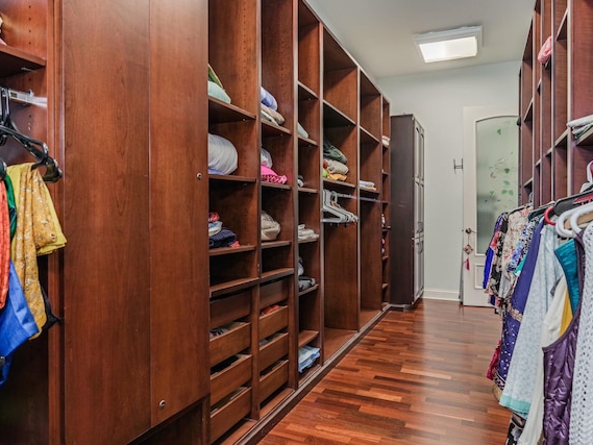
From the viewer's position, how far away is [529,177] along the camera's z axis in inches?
129

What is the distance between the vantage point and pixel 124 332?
134 cm

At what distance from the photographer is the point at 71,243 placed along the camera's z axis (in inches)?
46.4

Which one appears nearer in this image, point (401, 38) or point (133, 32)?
point (133, 32)

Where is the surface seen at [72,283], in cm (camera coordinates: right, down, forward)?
(-61, 17, 118)

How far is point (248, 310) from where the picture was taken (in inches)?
85.1

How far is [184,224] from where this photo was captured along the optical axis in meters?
1.59

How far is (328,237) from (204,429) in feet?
7.84

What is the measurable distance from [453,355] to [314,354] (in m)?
1.26

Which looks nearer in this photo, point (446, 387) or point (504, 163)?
point (446, 387)

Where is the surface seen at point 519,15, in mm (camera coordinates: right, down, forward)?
(2056, -1911, 3925)

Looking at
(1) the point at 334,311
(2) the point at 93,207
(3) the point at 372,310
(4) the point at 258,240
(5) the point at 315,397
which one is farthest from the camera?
(3) the point at 372,310

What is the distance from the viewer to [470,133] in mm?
5292

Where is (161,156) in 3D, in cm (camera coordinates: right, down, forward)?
(-46, -22, 148)

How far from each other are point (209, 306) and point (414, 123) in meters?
3.88

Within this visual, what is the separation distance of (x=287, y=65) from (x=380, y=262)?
2.65 m

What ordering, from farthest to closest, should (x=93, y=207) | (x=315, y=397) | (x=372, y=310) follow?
(x=372, y=310), (x=315, y=397), (x=93, y=207)

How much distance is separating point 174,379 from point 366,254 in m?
3.27

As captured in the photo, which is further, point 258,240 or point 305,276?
point 305,276

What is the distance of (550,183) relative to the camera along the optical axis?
90.1 inches

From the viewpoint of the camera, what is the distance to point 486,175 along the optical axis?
17.4 ft

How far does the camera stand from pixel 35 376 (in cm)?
118

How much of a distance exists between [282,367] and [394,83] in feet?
14.7
